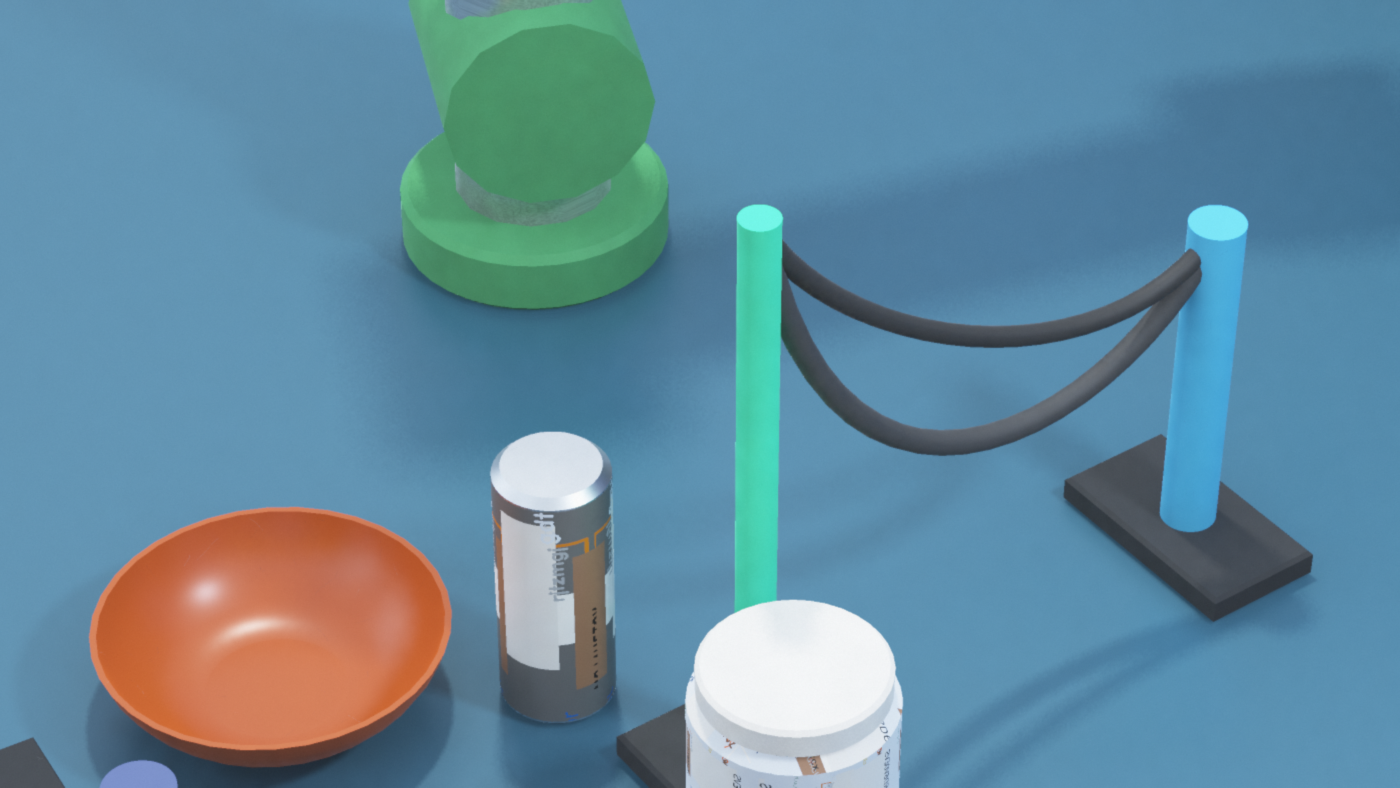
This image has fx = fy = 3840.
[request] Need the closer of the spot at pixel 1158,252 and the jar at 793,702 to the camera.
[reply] the jar at 793,702
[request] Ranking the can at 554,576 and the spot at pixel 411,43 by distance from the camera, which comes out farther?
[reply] the spot at pixel 411,43
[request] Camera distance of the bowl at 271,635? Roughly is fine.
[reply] 1.8 meters
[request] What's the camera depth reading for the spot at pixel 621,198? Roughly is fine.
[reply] 2.0 meters
